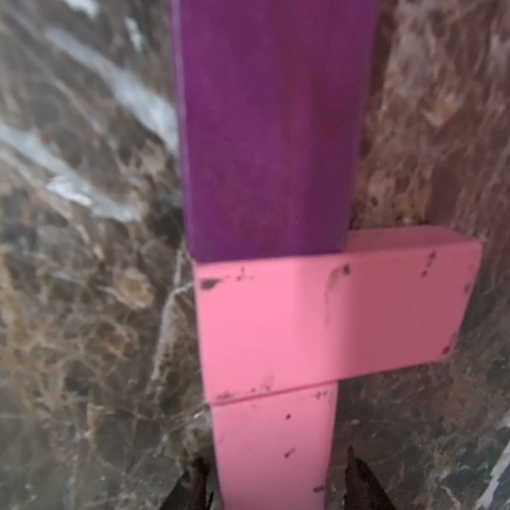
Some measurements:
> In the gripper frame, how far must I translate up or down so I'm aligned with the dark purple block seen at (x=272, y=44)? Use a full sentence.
The tool-frame vertical offset from the gripper line to the dark purple block seen at (x=272, y=44) comes out to 10 centimetres up.
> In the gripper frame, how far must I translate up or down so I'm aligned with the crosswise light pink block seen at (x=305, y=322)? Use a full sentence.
The tool-frame vertical offset from the gripper line to the crosswise light pink block seen at (x=305, y=322) comes out to 5 centimetres up.
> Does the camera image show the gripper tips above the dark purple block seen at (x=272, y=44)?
No.
